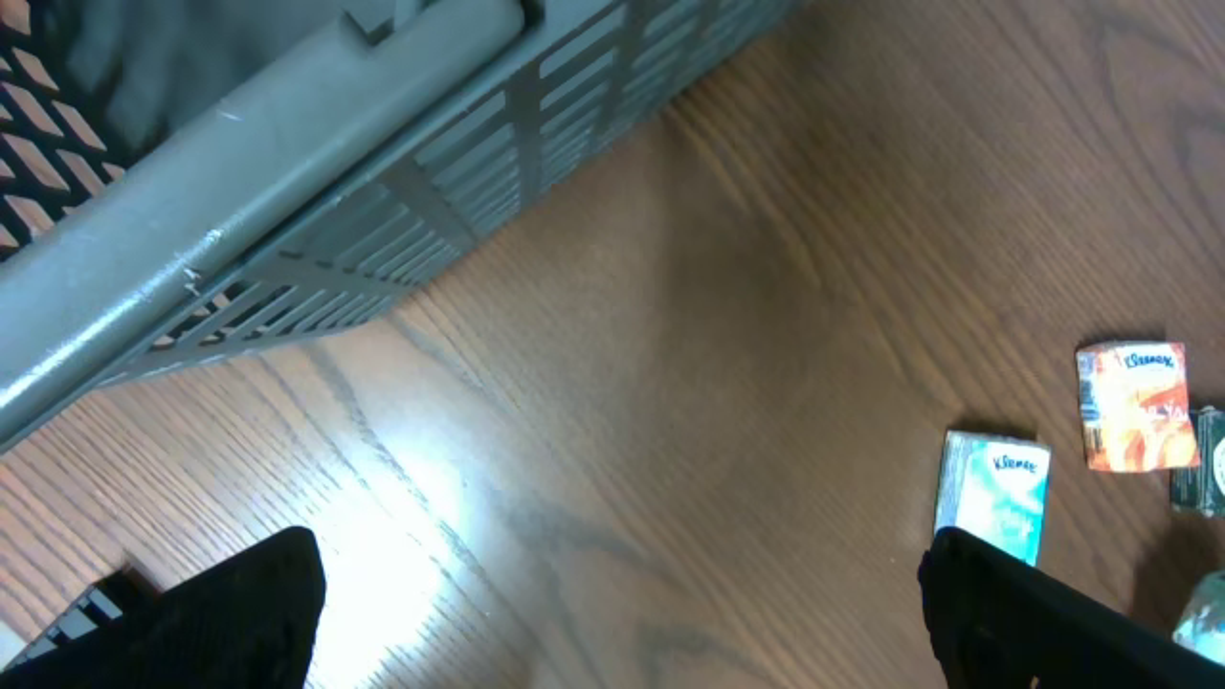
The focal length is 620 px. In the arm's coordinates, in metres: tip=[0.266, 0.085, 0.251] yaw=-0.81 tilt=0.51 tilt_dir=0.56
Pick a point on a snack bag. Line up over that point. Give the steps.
Snack bag: at (1134, 372)
Where the gripper would land: (563, 425)
Offset right in the image: about 0.326 m
Offset up in the image: about 0.033 m
Image right, in the arm's axes = (cos(yaw), sin(yaw)) = (cos(-0.81), sin(-0.81)) = (0.689, -0.724)
Image up, in the arm's axes = (-sin(yaw), cos(yaw)) = (0.724, 0.689)
Move = offset right * image right + offset up * image up = 0.326 * (0.689, -0.724) + 0.033 * (0.724, 0.689) = (0.249, -0.213) m
Target = tip + move = (0.266, 0.085) + (0.249, -0.213) = (0.515, -0.128) m
Length of the move = sqrt(0.249^2 + (-0.213)^2) = 0.328 m
Lined up before moving (within 0.02 m)? 0.328 >= 0.02, so no
